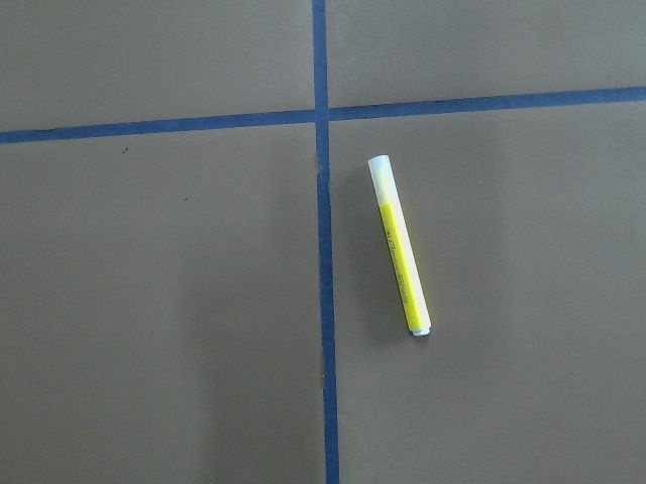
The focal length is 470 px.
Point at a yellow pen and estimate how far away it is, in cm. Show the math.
Pixel: (400, 249)
Endpoints: (377, 156), (422, 335)
Size in the image = √((422 - 377)² + (335 - 156)²) = 185 px
True size ≈ 13.3 cm
Depth = focal length · true size / size in the image = 470 · 13.3 / 185 = 33.8 cm
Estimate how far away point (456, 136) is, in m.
0.348
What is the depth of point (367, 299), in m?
0.349
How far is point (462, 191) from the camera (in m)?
0.346
